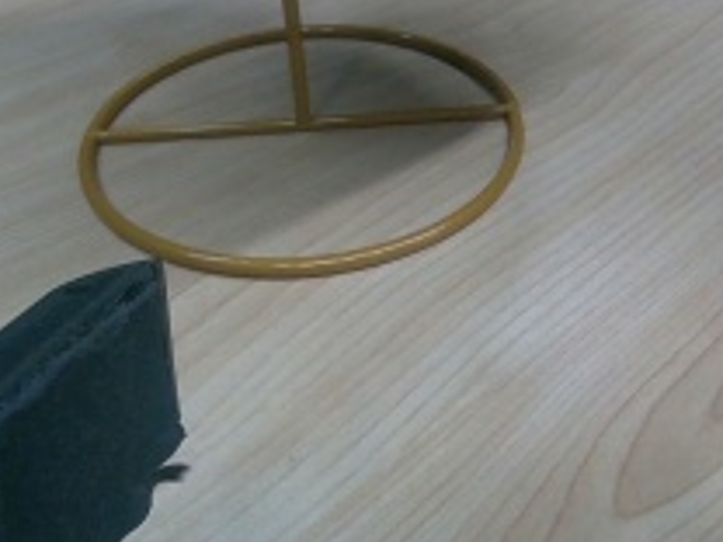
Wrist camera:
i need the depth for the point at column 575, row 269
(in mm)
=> Approx. 222 mm
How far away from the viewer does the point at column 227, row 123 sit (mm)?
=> Approx. 286 mm
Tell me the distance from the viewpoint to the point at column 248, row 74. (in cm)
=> Approx. 32.0 cm
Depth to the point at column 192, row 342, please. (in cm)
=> Approx. 21.2 cm
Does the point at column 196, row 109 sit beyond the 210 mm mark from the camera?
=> Yes
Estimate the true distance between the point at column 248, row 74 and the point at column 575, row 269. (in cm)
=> Approx. 16.8 cm
